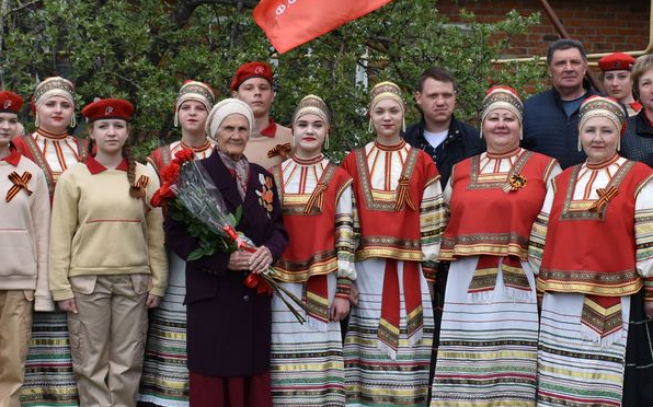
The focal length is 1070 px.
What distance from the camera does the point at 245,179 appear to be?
529cm

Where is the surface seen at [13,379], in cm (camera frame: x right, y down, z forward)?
(-160, 90, 548)

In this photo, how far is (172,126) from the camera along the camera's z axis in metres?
7.10

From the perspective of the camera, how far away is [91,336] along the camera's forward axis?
5510mm

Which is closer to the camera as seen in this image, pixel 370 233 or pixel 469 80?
pixel 370 233

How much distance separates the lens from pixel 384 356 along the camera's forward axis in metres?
5.61

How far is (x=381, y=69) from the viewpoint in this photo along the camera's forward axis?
727 centimetres

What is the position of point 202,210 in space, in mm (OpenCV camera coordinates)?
(-591, 33, 5072)

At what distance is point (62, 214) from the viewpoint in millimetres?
5475

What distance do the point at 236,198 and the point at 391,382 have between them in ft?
4.27

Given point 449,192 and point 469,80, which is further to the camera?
point 469,80

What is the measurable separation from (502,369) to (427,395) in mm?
458

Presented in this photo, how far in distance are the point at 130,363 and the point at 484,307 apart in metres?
1.84

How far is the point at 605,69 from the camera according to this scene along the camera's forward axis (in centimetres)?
605

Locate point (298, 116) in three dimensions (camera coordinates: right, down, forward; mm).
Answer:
(-145, -453, 5530)

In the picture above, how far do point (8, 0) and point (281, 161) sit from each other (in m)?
2.08

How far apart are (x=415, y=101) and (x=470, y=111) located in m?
0.74

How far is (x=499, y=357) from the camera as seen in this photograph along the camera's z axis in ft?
17.8

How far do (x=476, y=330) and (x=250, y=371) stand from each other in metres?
1.15

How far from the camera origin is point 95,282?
5486 mm

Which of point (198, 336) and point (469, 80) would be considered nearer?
point (198, 336)
